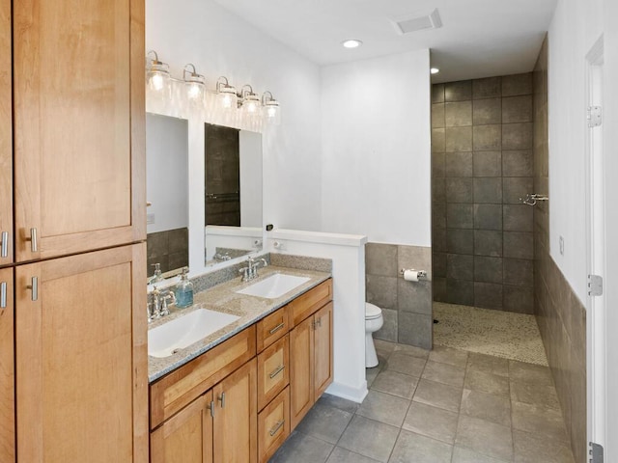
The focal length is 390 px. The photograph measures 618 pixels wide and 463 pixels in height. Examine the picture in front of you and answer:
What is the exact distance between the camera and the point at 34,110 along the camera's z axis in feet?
2.86

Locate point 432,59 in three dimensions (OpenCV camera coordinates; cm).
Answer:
(113, -158, 354)

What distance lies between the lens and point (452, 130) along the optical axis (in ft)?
14.6

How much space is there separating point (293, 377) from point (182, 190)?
1.21 metres

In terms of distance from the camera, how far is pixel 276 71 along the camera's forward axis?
302cm

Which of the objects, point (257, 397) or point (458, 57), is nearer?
point (257, 397)

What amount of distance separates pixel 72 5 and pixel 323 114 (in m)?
2.92

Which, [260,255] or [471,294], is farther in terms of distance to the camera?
[471,294]

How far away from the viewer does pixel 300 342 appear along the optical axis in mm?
2203

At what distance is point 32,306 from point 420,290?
3009 millimetres

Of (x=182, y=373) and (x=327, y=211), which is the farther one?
(x=327, y=211)

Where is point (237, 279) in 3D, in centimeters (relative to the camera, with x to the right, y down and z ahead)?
(-48, 32, 256)

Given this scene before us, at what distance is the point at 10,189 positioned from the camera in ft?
2.74

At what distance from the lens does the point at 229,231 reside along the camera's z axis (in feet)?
8.45

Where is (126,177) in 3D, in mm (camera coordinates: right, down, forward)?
(-517, -152, 1099)

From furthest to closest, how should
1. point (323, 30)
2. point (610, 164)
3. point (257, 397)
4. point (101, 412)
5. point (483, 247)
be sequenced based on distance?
point (483, 247)
point (323, 30)
point (257, 397)
point (610, 164)
point (101, 412)

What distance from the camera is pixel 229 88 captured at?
239cm

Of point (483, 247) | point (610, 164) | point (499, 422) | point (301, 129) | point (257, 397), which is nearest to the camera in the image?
point (610, 164)

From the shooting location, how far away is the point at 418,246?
11.1 feet

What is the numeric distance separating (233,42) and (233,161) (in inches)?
30.3

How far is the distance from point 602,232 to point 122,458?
6.51 ft

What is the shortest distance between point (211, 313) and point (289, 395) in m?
0.62

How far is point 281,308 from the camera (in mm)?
2018
